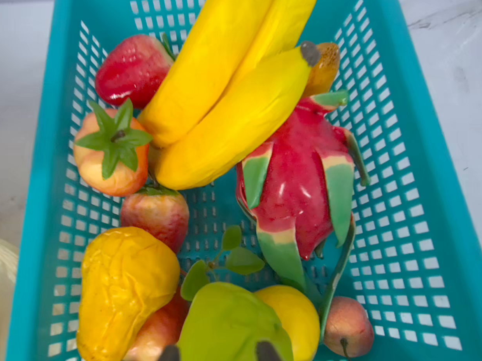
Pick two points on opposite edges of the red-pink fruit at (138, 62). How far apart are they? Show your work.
True span ≈ 6.5 cm
Opposite edges: (112, 105), (153, 38)
Span in pixels = √((153 - 112)² + (105 - 38)²) = 79 px
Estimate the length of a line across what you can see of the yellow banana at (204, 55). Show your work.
True span ≈ 3.4 cm
Opposite edges: (184, 44), (233, 72)
Span in pixels = √((233 - 184)² + (72 - 44)²) = 56 px
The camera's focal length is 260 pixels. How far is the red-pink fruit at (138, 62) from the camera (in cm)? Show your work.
Depth = focal length × true span / span in pixels = 260 × 6.5 / 79 = 21.4 cm
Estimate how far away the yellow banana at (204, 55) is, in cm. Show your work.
Depth = focal length × true span / span in pixels = 260 × 3.4 / 56 = 15.8 cm
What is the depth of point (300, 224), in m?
0.185
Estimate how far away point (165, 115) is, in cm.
18.5
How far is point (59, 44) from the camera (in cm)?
19.5
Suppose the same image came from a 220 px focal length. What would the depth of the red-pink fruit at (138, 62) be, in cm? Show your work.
Depth = focal length × true span / span in pixels = 220 × 6.5 / 79 = 18.1 cm
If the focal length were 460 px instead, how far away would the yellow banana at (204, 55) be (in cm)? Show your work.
Depth = focal length × true span / span in pixels = 460 × 3.4 / 56 = 27.9 cm
